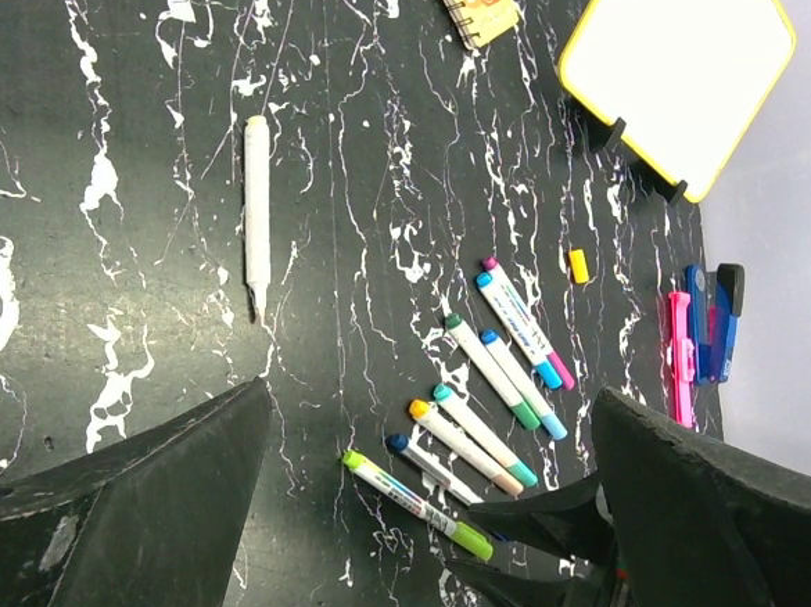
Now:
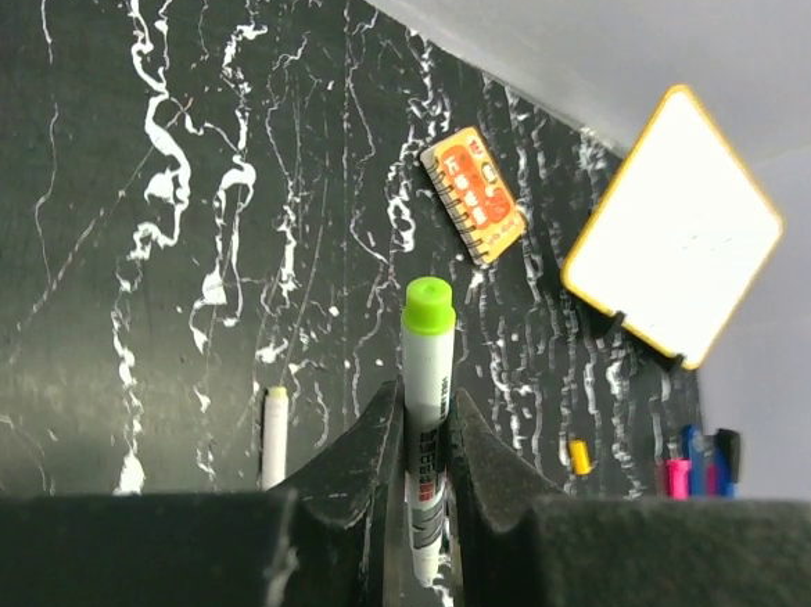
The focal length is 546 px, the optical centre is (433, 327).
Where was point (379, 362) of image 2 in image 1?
[365, 123]
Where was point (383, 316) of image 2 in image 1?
[368, 78]
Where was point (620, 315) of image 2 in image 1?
[620, 123]
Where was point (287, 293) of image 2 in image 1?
[263, 28]
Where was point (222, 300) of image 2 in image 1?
[190, 17]
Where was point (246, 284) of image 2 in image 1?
[216, 7]
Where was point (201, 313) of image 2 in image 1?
[168, 26]
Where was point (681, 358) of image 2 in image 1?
[684, 185]
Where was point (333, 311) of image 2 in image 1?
[314, 59]
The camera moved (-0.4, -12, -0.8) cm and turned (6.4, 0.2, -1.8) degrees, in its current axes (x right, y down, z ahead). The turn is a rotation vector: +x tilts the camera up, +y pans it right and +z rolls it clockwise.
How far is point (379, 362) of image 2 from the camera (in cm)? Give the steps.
In image 1: (365, 123)
Lens distortion: small
Corrected for the turn = (365, 123) rotated by (-6.4, -0.2, 1.8) degrees = (371, 188)
Shift in y = 188 - 362 = -174 px
Pixels from centre = 188 - 327 = -139 px
Depth = (focal length * move down - pixels from centre * move ahead) / shift = (546 * (-12) - (-139) * (-0.8)) / (-174) = (-6552 - 111.2) / (-174) = -6663.2 / (-174) = 38.3 cm
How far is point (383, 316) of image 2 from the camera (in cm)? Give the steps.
In image 1: (368, 78)
Lens distortion: small
Corrected for the turn = (368, 78) rotated by (-6.4, -0.2, 1.8) degrees = (375, 146)
Shift in y = 146 - 316 = -170 px
Pixels from centre = 146 - 327 = -181 px
Depth = (focal length * move down - pixels from centre * move ahead) / shift = (546 * (-12) - (-181) * (-0.8)) / (-170) = (-6552 - 144.8) / (-170) = -6696.8 / (-170) = 39.4 cm
